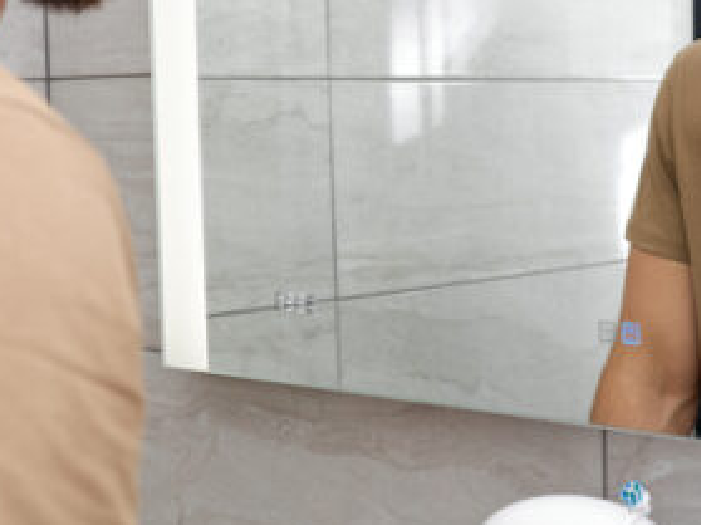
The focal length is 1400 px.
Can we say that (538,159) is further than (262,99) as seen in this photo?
No

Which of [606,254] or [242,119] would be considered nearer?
[606,254]

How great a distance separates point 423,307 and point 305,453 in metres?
0.24

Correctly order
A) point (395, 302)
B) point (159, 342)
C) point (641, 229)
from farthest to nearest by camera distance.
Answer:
point (159, 342) → point (395, 302) → point (641, 229)

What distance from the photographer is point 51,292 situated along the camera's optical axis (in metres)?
0.50

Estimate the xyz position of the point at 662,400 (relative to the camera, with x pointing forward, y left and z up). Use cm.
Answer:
(106, -24, -11)

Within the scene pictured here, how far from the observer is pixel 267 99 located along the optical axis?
1.36 m

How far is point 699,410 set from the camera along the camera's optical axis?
3.40 ft

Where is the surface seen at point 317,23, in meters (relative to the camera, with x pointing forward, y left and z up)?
(1.30, 0.03, 0.22)

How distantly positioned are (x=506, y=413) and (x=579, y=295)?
142mm

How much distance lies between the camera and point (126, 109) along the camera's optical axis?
1519 mm

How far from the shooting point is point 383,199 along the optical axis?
4.12ft

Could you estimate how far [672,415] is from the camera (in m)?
1.06

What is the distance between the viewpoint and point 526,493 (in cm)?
120

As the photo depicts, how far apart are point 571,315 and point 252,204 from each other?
0.41 m

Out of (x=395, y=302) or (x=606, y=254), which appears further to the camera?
(x=395, y=302)

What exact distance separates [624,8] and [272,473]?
633 mm

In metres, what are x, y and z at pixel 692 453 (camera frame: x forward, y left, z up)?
(1.08, -0.27, -0.15)

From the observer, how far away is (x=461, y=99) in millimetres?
1172

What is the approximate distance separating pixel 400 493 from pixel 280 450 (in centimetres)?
16

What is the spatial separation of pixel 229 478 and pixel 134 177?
0.33 meters

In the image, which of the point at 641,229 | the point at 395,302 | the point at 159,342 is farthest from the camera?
the point at 159,342

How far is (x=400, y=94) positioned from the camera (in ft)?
4.01
